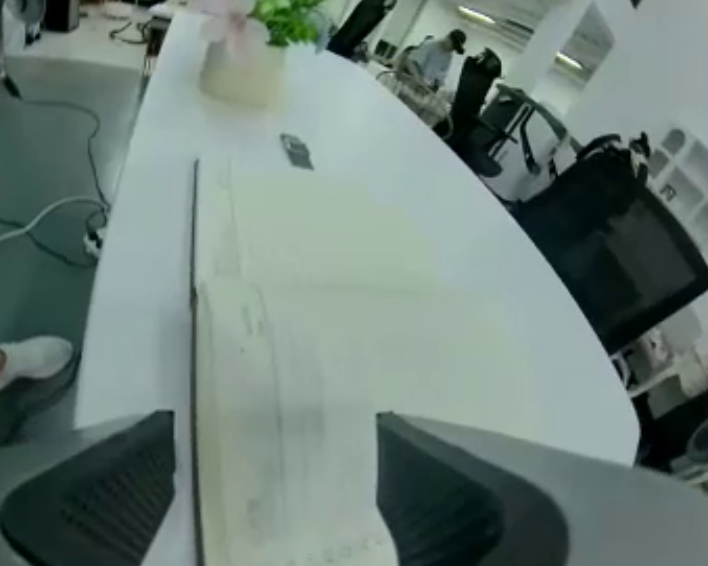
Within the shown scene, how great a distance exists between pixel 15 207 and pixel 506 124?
3.379m

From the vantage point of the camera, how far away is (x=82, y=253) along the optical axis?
31.13 inches

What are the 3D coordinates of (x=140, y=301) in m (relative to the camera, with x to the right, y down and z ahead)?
(-0.109, 0.011, 0.138)

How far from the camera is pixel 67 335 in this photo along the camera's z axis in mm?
643

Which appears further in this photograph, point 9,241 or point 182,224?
point 9,241

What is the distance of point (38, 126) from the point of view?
960 millimetres

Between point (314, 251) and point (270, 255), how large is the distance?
0.034 metres

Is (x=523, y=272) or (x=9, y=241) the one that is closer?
(x=523, y=272)

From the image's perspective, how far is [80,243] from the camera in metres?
0.805

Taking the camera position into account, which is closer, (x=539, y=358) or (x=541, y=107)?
(x=539, y=358)

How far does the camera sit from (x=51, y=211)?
0.789 meters

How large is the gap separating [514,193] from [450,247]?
297.3 centimetres

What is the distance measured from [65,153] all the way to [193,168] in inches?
57.36

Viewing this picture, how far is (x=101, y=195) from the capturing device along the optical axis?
0.958 meters

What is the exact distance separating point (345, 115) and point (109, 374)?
1.642 ft

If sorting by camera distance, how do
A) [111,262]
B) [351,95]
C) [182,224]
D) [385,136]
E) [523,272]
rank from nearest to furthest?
[111,262], [182,224], [523,272], [385,136], [351,95]

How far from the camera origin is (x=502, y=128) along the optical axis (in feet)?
8.459

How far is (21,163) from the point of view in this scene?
809mm

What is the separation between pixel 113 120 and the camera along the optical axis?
125.9 centimetres

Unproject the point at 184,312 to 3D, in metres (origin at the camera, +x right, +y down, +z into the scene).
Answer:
(-0.088, 0.017, 0.150)

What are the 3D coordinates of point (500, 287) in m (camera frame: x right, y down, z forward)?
(0.166, 0.006, 0.359)

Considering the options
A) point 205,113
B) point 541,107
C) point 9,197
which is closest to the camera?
point 205,113

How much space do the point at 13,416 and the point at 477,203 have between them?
1123 millimetres
